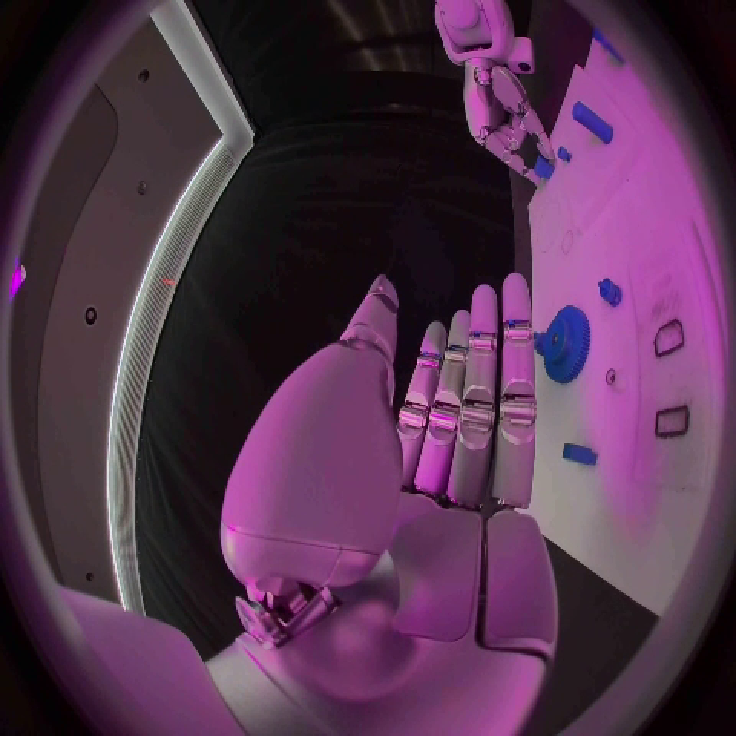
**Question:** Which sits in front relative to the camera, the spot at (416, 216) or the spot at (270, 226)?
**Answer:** spot at (416, 216)

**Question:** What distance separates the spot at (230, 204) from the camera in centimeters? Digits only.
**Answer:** 88.7

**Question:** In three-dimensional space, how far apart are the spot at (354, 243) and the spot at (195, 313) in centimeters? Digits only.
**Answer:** 83.1

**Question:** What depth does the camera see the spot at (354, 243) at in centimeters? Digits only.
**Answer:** 67.0

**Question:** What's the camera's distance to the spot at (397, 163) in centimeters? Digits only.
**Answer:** 69.5

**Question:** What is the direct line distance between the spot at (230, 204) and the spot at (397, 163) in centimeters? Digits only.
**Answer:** 93.4

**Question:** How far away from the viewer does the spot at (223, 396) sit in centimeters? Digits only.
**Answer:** 69.4

